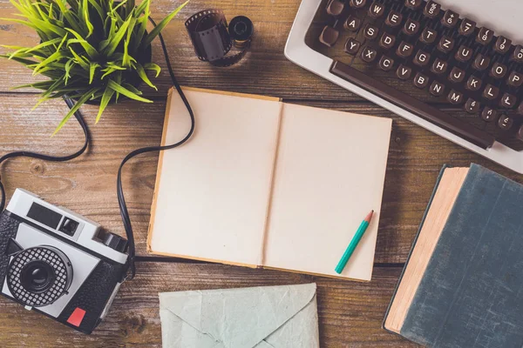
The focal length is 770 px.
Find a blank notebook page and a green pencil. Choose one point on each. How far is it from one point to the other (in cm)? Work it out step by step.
Blank notebook page: at (326, 190), depth ~ 78.6 cm
Green pencil: at (354, 243), depth ~ 77.6 cm
Difference across the image ~ 5.9 cm
Depth difference = 78.6 - 77.6 = 1.0 cm
Distance = sqrt(difference across the image**2 + depth difference**2) = sqrt(5.9**2 + 1.0**2) = 6.0 cm
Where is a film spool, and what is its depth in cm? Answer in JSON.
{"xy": [219, 36], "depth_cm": 75.3}
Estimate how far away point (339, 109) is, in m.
0.81
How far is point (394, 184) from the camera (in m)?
0.81
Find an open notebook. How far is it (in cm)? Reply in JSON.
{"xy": [268, 184], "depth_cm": 78.2}
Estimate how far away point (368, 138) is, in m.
0.79
